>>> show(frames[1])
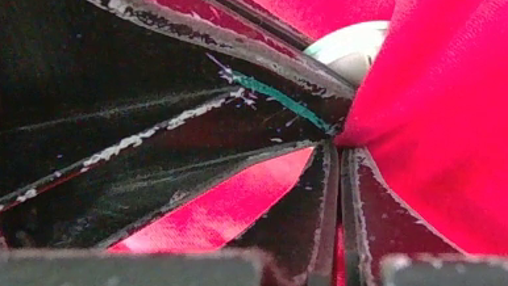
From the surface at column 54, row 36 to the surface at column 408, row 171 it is 9.2 centimetres.
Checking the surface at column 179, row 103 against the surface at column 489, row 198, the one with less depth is the surface at column 179, row 103.
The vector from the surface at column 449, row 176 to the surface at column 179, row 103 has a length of 7.4 centimetres.
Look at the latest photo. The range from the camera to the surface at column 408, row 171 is 14.6 centimetres.
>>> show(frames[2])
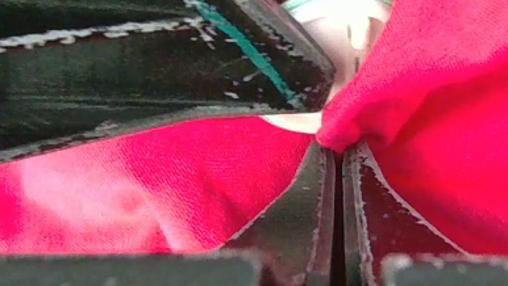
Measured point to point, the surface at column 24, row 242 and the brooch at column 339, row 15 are 11.3 centimetres apart.
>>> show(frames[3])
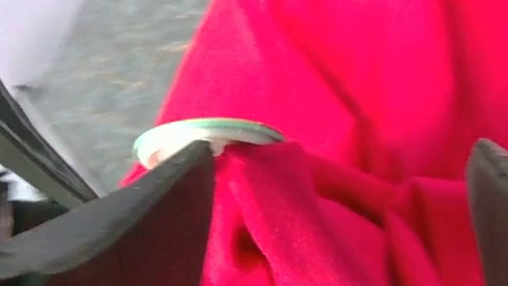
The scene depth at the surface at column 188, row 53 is 49.4 centimetres.
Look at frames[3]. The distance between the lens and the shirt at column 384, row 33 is 33.3 centimetres.
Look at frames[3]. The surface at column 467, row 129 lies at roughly 28.1 centimetres from the camera.
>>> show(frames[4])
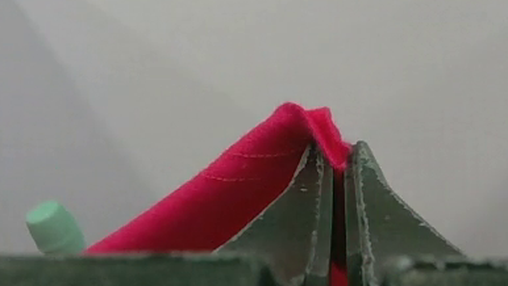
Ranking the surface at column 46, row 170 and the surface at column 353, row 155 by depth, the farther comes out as the surface at column 46, row 170.
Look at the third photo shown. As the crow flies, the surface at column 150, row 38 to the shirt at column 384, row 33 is 28.4 centimetres.
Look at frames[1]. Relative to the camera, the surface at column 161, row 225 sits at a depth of 18.4 centimetres.
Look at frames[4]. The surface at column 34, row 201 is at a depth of 108.6 centimetres.
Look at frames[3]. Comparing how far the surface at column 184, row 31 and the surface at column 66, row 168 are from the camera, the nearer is the surface at column 66, row 168.
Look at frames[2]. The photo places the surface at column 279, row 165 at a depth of 14.8 centimetres.
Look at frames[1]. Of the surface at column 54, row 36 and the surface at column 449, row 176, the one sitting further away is the surface at column 449, row 176.
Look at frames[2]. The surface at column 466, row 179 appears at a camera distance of 13.2 centimetres.
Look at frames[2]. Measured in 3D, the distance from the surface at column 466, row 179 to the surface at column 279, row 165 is 4.7 centimetres.
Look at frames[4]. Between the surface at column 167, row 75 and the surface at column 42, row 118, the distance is 25.7 centimetres.
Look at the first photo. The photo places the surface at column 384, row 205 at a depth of 9.8 centimetres.
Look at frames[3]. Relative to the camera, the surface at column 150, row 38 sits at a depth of 55.4 centimetres.
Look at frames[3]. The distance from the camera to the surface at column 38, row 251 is 8.5 centimetres.
